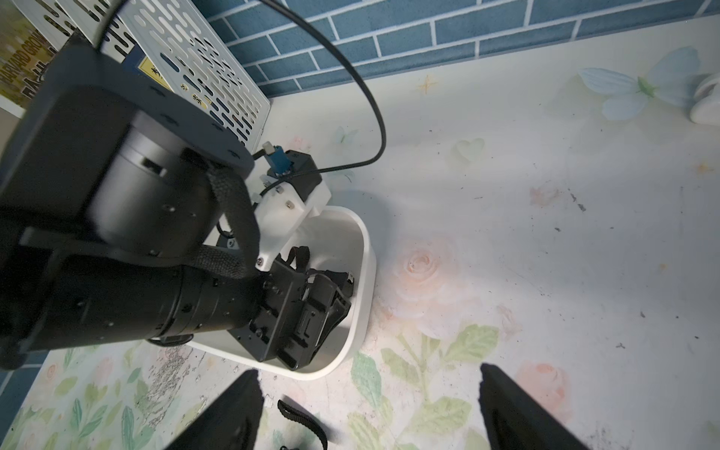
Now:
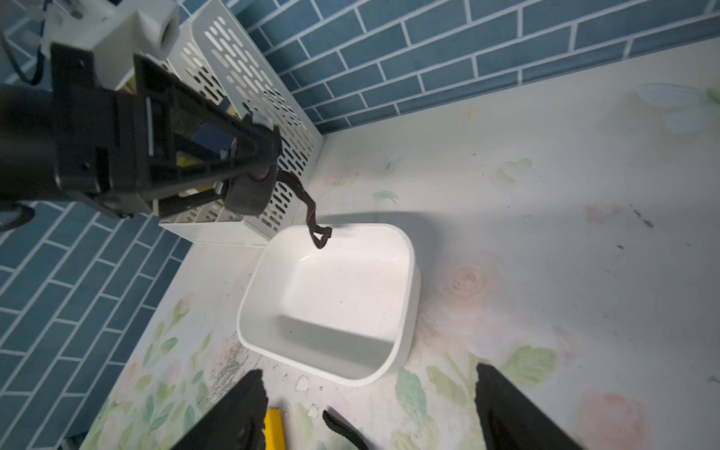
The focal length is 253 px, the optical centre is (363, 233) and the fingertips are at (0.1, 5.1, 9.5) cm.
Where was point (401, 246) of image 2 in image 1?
[356, 230]
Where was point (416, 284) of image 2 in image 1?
[372, 268]
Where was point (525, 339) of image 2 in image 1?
[472, 318]
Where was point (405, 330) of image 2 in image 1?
[361, 316]
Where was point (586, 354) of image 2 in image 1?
[524, 330]
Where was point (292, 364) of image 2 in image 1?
[242, 357]
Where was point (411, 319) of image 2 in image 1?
[367, 304]
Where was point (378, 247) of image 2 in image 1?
[331, 229]
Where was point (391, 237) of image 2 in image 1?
[345, 220]
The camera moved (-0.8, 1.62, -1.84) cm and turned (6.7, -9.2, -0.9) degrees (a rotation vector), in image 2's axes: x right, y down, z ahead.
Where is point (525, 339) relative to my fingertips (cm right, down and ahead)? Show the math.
In image 1: (472, 318)
Lens distortion: small
With the camera's turn undone = (472, 318) rotated by (-6.7, 9.2, 0.9) degrees = (530, 365)
Parallax in y = 365 − 339 = 26 px
Pixels from centre = 365 − 233 = 132 px
Depth = (focal length × move down − pixels from centre × move ahead) ÷ parallax = (253 × 1.62 − 132 × (-1.84)) ÷ 26 = (409.86 − (-242.88)) ÷ 26 = 652.74 ÷ 26 = 25.1 cm
Right of the camera ≈ 16.1 cm
Down from the camera ≈ 9.8 cm
Offset = (right, down, depth) − fingertips = (16.1, 9.8, 25.1) − (0.1, 5.1, 9.5) = (16.0, 4.7, 15.6) cm
If I closed now, would that point be between the fingertips? no
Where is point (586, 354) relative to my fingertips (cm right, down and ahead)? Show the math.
In image 1: (524, 330)
Lens distortion: small
With the camera's turn undone = (524, 330) rotated by (-6.7, 9.2, 0.9) degrees = (599, 385)
Parallax in y = 385 − 354 = 31 px
Pixels from centre = 385 − 233 = 152 px
Depth = (focal length × move down − pixels from centre × move ahead) ÷ parallax = (253 × 1.62 − 152 × (-1.84)) ÷ 31 = (409.86 − (-279.68)) ÷ 31 = 689.54 ÷ 31 = 22.2 cm
Right of the camera ≈ 19.6 cm
Down from the camera ≈ 10.0 cm
Offset = (right, down, depth) − fingertips = (19.6, 10.0, 22.2) − (0.1, 5.1, 9.5) = (19.5, 4.9, 12.7) cm
If I closed now, would that point be between the fingertips? no
